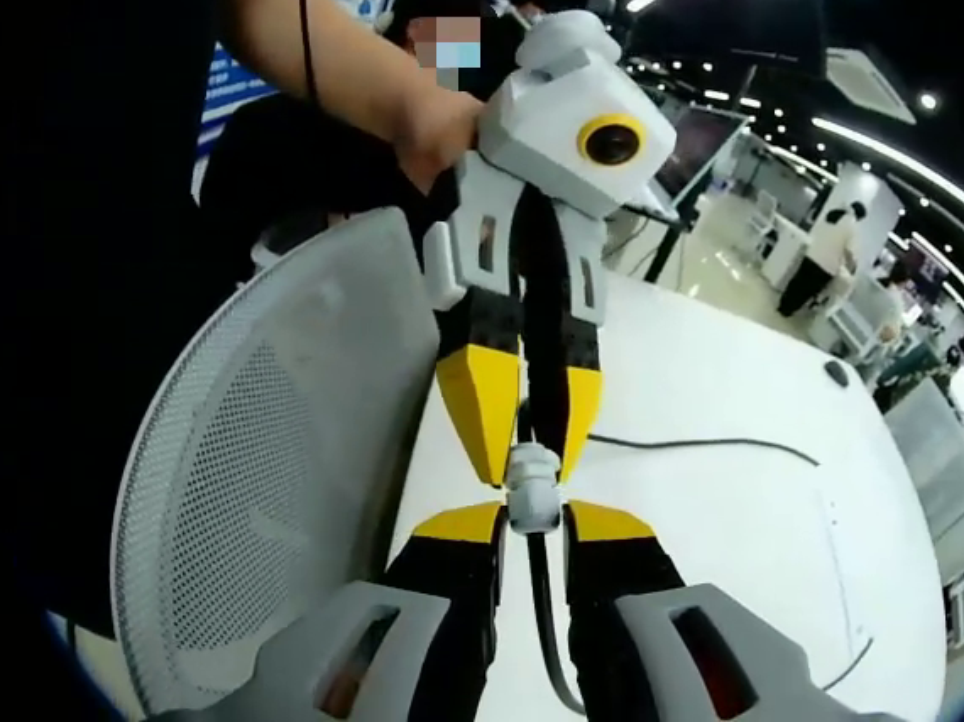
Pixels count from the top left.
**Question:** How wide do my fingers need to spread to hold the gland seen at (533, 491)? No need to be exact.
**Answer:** about 0.02 m

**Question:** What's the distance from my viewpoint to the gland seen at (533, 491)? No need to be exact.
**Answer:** about 0.11 m

